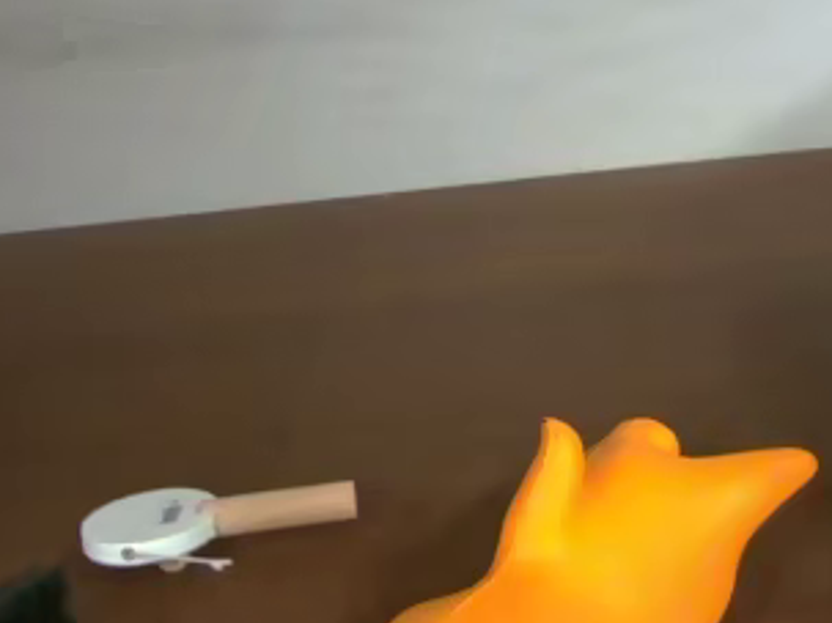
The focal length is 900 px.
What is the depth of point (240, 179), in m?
0.613
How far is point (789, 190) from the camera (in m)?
0.568
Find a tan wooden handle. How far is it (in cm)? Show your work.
Pixel: (306, 506)
Opposite edges: (216, 518), (355, 499)
Size in pixels = √((355 - 216)² + (518 - 499)²) = 140 px
Physical size ≈ 5.2 cm
Distance = focal length × physical size / size in pixels = 900 × 5.2 / 140 = 33.4 cm
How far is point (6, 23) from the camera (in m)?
0.556
